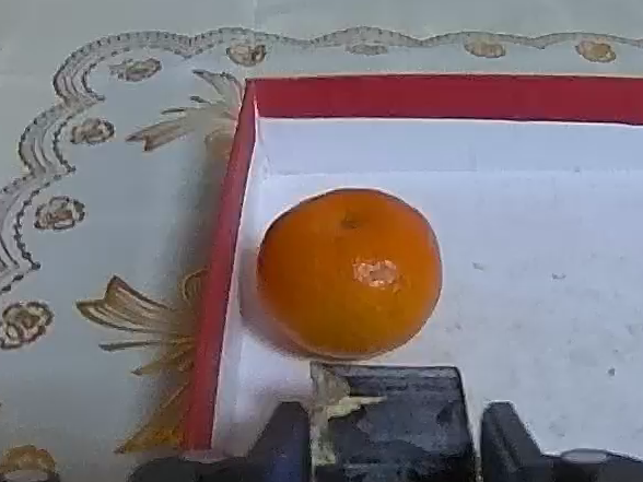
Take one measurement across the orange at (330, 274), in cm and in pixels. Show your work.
True size: about 4.4 cm
Edge pixels: (254, 274), (441, 274)
Size in pixels = 441 - 254 = 187 px
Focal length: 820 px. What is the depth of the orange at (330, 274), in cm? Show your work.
Depth = focal length * true size / size in pixels = 820 * 4.4 / 187 = 19.3 cm
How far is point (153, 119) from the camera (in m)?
0.293
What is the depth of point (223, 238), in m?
0.191
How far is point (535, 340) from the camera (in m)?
0.209
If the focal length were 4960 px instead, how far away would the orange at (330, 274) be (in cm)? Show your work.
Depth = focal length * true size / size in pixels = 4960 * 4.4 / 187 = 116.7 cm
